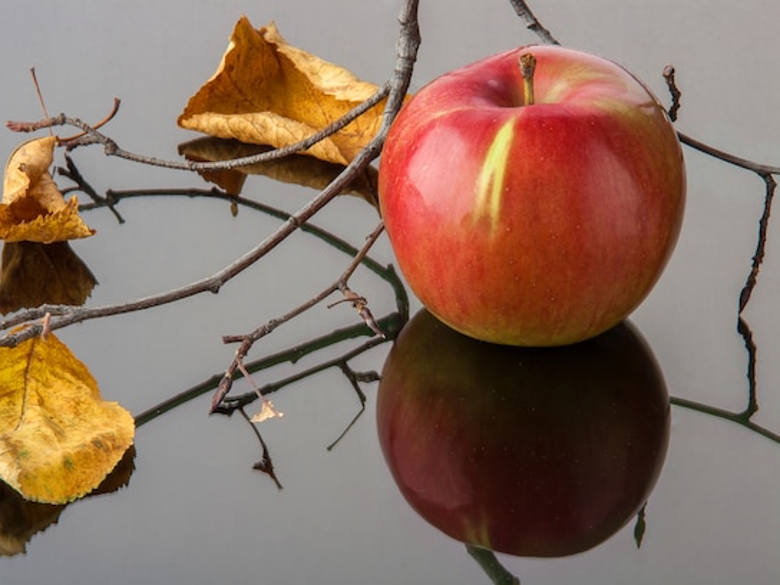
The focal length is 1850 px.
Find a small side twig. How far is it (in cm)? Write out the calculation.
Position in the image: (288, 317)
Endpoints: (210, 406), (383, 230)
Span in pixels = √((383 − 210)² + (406 − 230)²) = 247 px
Actual span ≈ 6.2 cm
Depth = focal length × actual span / span in pixels = 1850 × 6.2 / 247 = 46.4 cm
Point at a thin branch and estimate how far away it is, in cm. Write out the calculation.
Position in the image: (197, 165)
Endpoints: (10, 128), (386, 96)
Span in pixels = √((386 − 10)² + (128 − 96)²) = 377 px
Actual span ≈ 11.4 cm
Depth = focal length × actual span / span in pixels = 1850 × 11.4 / 377 = 55.9 cm
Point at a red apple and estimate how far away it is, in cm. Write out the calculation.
Position in the image: (534, 195)
Endpoints: (390, 238), (680, 152)
Span in pixels = √((680 − 390)² + (238 − 152)²) = 302 px
Actual span ≈ 7.5 cm
Depth = focal length × actual span / span in pixels = 1850 × 7.5 / 302 = 45.9 cm
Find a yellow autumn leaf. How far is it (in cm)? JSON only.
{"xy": [25, 419], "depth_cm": 45.6}
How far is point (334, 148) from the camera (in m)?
0.57
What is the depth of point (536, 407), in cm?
44.6
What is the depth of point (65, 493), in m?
0.43
